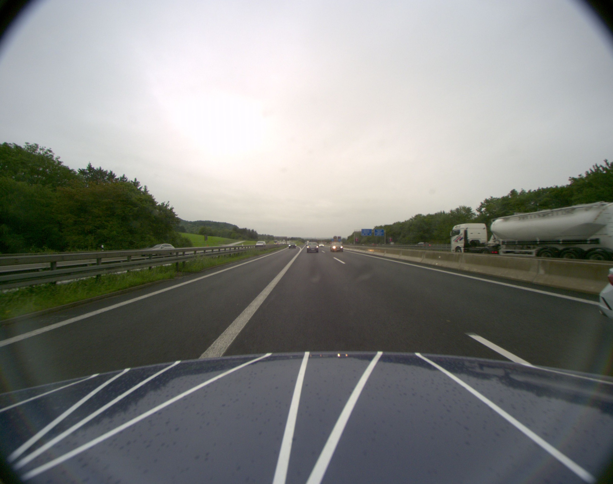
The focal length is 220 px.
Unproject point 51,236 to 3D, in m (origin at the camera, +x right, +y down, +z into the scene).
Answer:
(-35.47, -1.13, 29.81)

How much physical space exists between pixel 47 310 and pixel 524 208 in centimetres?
6607

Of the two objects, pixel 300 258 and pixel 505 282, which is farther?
pixel 300 258

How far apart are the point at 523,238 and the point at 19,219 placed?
5458 centimetres

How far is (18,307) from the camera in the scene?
5066 mm

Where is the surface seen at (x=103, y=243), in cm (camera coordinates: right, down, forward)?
(-2498, -10, 2631)

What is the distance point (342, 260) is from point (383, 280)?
9.65 m

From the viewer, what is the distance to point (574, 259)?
3.75 m

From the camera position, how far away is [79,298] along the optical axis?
604 centimetres

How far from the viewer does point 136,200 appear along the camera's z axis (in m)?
29.0

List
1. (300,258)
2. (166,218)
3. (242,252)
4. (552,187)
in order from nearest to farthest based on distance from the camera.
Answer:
(300,258)
(242,252)
(166,218)
(552,187)

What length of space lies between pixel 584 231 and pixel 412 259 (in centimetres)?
946

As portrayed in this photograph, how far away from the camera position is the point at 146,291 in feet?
27.2

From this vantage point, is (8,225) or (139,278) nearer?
(139,278)

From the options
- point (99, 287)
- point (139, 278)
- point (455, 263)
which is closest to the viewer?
point (99, 287)

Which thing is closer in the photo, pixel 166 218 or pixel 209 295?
pixel 209 295

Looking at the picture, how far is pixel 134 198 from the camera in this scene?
1143 inches

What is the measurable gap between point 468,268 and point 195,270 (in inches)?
559

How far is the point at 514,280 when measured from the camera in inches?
304

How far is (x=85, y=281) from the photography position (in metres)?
6.74

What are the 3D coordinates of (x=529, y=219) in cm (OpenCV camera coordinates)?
(1677, -190, 1630)

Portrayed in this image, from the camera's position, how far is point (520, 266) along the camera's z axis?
303 inches

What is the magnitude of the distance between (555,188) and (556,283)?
199 ft
